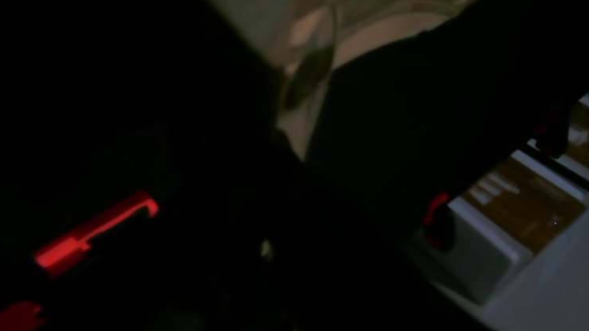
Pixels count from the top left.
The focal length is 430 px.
1. quick check: the point at column 69, row 248 or the point at column 520, row 304 closer to cam?
the point at column 69, row 248
2. quick check: the point at column 492, row 317 or the point at column 352, row 102 closer to cam?
the point at column 352, row 102
3. How far is the point at column 523, row 181 from where the picture was taken?
1.88 m
4. Any idea how far the point at column 523, row 181 is from the point at column 352, row 102?
1.85 m
5. What's the 3D distance the point at column 69, row 248 to the point at column 515, row 202?
1.91 m
6. Tell me the distance between the point at column 492, row 317 and the point at column 551, row 174.
0.64 m
7. How far away does the point at column 551, row 174 sit from the point where this was shot?
1.89 m
8. Does the point at column 515, row 202 fall at a range of less than 0.97 m from the camera? Reply YES or NO.
NO
